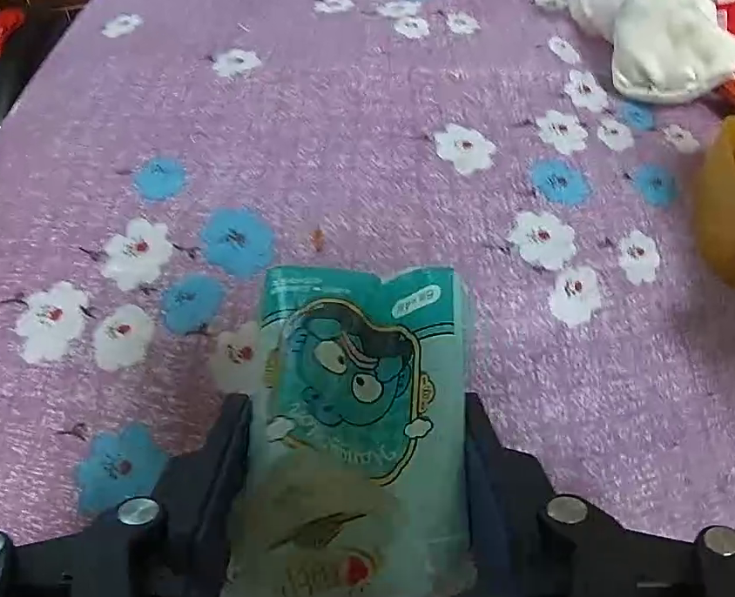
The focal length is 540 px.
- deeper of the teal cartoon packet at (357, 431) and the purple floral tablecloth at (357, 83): The purple floral tablecloth
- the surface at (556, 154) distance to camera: 19.0 cm
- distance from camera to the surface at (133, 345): 13.9 cm
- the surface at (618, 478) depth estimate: 12.2 cm
